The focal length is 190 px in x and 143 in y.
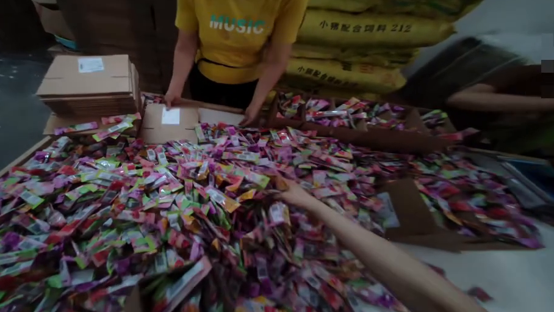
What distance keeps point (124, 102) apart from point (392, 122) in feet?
3.037

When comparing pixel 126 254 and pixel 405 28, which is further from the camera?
pixel 405 28

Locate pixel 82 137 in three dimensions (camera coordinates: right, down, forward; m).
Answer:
(-0.678, -0.083, 0.497)

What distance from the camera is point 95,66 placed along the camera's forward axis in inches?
16.94

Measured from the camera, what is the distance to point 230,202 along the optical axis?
43.0cm

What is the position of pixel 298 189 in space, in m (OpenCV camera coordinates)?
(0.043, 0.105, 0.506)

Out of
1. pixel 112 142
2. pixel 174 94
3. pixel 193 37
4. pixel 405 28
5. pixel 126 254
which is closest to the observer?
pixel 126 254

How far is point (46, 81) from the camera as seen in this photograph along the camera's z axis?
335 mm

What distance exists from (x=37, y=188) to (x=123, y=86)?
0.440m

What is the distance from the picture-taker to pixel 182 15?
53.5 centimetres

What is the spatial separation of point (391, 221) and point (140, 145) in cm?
84.8

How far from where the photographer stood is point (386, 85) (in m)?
1.670

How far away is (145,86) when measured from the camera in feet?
4.671

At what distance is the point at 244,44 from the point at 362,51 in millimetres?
1059

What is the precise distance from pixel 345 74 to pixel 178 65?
1.222 meters

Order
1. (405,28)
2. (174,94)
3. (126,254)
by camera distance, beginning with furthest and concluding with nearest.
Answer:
(405,28), (174,94), (126,254)

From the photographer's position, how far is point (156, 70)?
132.4cm

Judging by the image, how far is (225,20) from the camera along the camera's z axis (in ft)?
1.803

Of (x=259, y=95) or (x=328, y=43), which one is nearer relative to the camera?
(x=259, y=95)

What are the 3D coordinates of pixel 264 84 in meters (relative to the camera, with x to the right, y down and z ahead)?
(-0.045, -0.363, 0.744)

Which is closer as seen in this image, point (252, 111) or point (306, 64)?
point (252, 111)

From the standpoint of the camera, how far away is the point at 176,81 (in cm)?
70.5

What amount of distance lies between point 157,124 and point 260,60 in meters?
0.525
